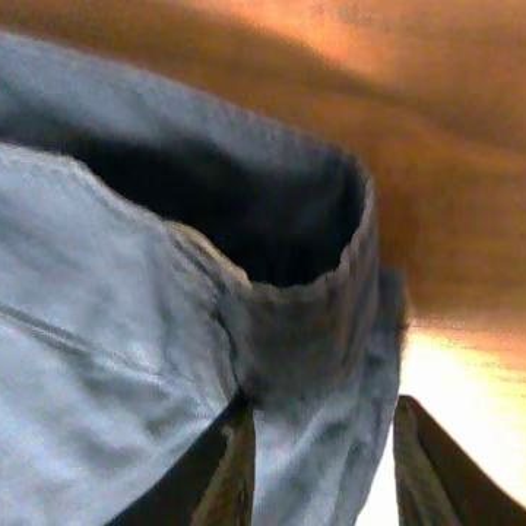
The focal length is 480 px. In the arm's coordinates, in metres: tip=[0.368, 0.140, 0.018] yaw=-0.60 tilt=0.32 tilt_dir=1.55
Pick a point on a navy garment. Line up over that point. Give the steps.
Navy garment: pixel (117, 257)
Spot straight below the gripper: (336, 386)
Gap right in the image ≈ -0.058 m
Gap up in the image ≈ 0.030 m
Image right, in the arm's axes = (cos(yaw), sin(yaw)) = (cos(-0.60), sin(-0.60)) = (0.825, -0.565)
Image up, in the arm's axes = (-sin(yaw), cos(yaw)) = (0.565, 0.825)
Move = gap right × image right + gap up × image up = -0.058 × (0.825, -0.565) + 0.030 × (0.565, 0.825) = (-0.031, 0.058) m
Goal = tip + move = (0.368, 0.140) + (-0.031, 0.058) = (0.337, 0.198) m
Distance to move = √((-0.031)² + 0.058²) = 0.066 m
Lined up before moving (within 0.02 m)? 0.066 ≥ 0.02, so no
